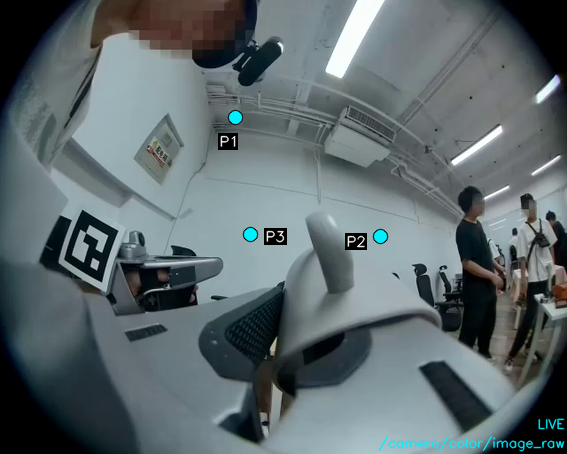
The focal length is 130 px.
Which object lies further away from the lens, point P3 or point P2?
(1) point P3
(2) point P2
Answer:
2
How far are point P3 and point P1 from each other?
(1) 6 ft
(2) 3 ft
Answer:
1
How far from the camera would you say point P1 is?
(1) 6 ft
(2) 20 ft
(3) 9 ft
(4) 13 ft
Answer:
1
